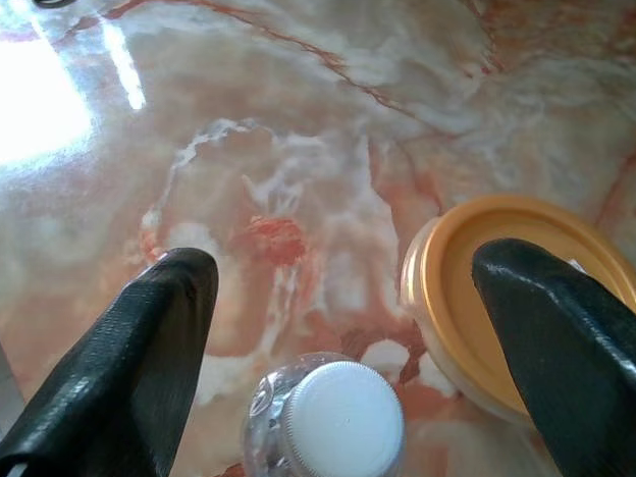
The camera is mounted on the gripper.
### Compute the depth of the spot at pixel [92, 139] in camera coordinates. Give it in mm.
Roughly 302 mm.

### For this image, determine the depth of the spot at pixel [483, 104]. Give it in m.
Maybe 0.376 m.

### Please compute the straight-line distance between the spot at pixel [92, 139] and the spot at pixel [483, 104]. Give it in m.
Around 0.332 m.

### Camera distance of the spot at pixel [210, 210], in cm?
Looks like 28.3 cm.

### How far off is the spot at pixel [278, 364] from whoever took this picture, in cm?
Somewhere near 23.7 cm.

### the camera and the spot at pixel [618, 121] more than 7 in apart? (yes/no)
Yes

